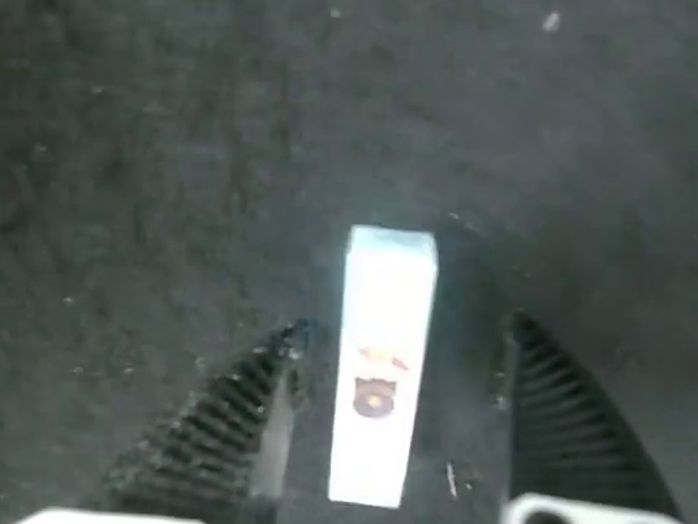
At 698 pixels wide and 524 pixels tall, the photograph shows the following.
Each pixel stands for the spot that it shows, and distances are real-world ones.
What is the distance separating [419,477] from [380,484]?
1.4 cm

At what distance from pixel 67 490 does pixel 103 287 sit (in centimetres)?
6.0

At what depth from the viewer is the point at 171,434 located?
0.316ft

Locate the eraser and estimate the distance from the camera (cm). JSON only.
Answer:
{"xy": [384, 368], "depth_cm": 12.3}

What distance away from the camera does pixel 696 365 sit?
0.13m

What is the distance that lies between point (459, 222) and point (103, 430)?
0.10 meters

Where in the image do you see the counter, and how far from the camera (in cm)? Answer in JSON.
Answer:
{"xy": [113, 110], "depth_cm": 11.3}

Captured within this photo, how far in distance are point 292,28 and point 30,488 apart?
0.13 m

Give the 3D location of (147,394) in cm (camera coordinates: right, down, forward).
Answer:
(-4.7, 3.1, 14.0)

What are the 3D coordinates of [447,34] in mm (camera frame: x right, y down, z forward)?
(18, -41, 106)

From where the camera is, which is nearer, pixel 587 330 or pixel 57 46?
pixel 57 46

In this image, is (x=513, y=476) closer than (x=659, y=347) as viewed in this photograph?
Yes

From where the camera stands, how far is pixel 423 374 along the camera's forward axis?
135 millimetres

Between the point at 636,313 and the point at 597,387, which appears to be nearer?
the point at 597,387

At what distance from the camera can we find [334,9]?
10.5cm

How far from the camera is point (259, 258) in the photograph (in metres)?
0.12

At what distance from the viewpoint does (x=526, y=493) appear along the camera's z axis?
85 millimetres

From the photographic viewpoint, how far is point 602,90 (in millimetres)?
109

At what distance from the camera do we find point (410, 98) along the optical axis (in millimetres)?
111
